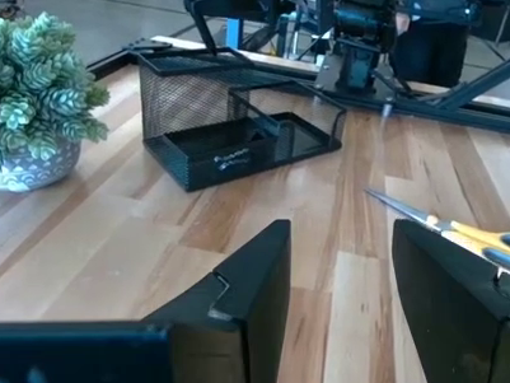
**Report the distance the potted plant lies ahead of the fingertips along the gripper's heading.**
Approx. 19.1 centimetres.

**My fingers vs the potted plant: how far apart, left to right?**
23.0 centimetres left.

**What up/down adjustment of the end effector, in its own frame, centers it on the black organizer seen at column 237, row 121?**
5.1 centimetres down.

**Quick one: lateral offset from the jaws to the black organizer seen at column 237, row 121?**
9.5 centimetres left.

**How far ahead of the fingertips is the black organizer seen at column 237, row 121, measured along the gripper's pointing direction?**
Approx. 35.3 centimetres.

